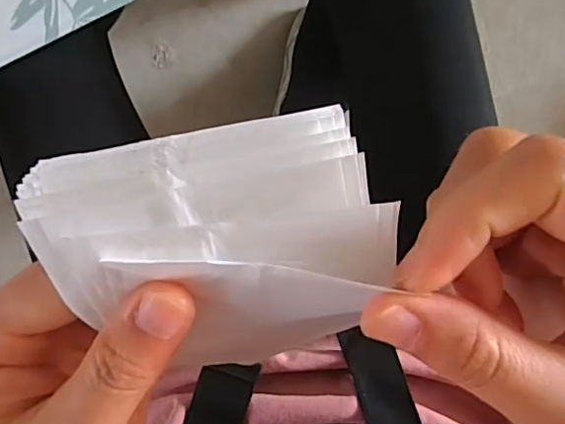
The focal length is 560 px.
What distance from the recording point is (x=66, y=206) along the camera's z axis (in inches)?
5.00

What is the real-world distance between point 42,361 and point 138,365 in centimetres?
3.6

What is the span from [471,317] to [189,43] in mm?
804

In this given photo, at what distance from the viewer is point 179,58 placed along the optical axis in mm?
861

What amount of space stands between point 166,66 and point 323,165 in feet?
2.59

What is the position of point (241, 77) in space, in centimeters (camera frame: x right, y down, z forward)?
(-6.6, -21.7, 89.9)

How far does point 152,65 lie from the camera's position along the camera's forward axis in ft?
2.79

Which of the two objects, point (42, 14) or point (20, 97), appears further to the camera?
point (20, 97)

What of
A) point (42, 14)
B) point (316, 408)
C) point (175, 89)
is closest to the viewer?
point (316, 408)

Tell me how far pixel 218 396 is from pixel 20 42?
267 mm

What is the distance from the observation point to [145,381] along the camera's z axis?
14.4 centimetres

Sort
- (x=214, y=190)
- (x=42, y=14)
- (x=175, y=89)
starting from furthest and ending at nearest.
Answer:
(x=175, y=89)
(x=42, y=14)
(x=214, y=190)

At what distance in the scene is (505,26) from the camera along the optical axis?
91.4cm

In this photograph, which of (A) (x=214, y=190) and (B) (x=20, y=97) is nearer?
(A) (x=214, y=190)

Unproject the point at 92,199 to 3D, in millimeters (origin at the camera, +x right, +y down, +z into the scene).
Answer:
(-43, -3, 127)

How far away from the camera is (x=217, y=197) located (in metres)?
0.13

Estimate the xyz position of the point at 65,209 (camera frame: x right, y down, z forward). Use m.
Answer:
(-0.049, -0.001, 0.127)

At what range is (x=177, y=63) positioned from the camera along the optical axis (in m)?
0.86

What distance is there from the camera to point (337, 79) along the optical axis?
446 mm

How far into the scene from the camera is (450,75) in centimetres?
39.8

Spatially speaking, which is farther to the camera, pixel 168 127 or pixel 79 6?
pixel 168 127

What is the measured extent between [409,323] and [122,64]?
2.579ft

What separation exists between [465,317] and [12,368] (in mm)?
121
